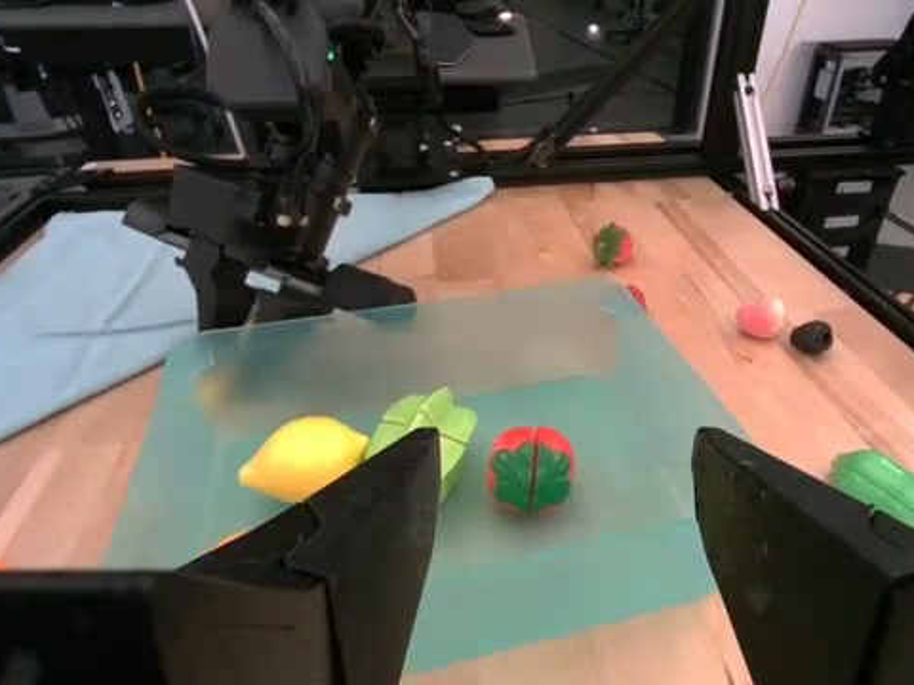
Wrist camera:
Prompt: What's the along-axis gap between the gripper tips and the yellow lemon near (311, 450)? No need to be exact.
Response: 0.17 m

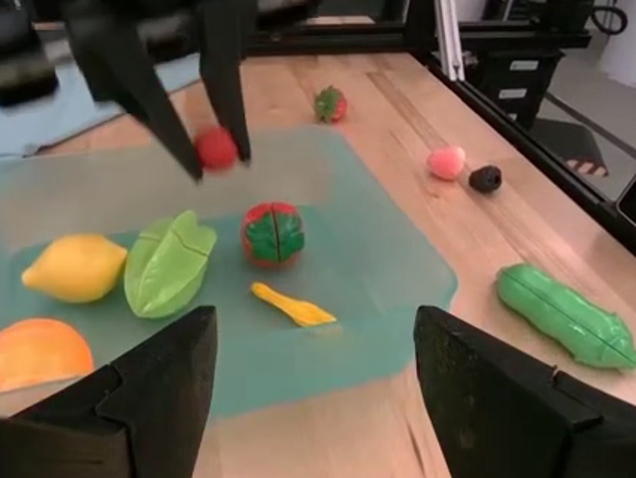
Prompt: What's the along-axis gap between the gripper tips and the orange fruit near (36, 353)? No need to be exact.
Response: 0.09 m

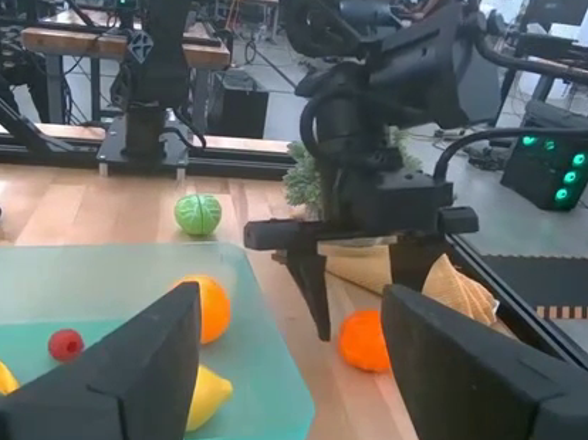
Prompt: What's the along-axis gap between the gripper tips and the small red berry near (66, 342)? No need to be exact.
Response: 0.19 m

